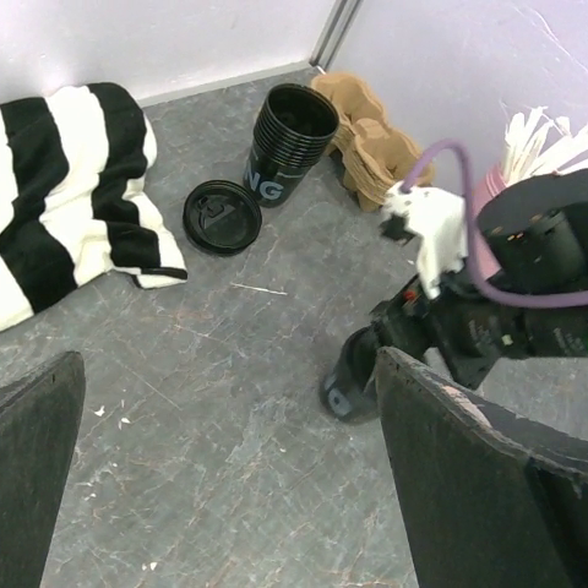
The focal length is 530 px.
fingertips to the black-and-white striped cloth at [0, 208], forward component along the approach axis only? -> The black-and-white striped cloth at [0, 208] is 12.1 inches ahead.
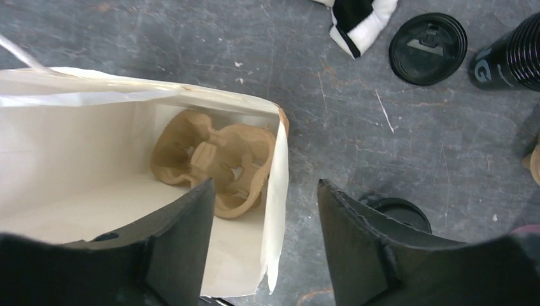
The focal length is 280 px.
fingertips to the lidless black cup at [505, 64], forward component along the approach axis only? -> The lidless black cup at [505, 64] is 7.8 inches ahead.
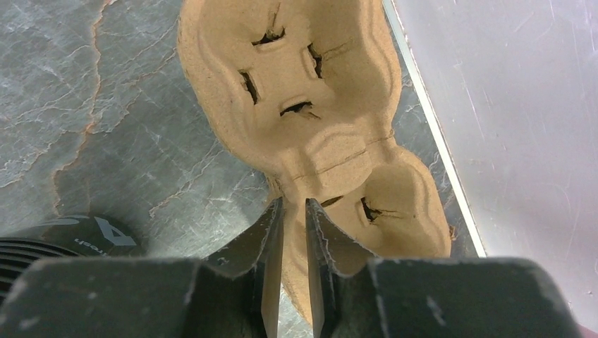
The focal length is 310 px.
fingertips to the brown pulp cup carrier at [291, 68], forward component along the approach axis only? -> The brown pulp cup carrier at [291, 68] is 3.4 inches ahead.
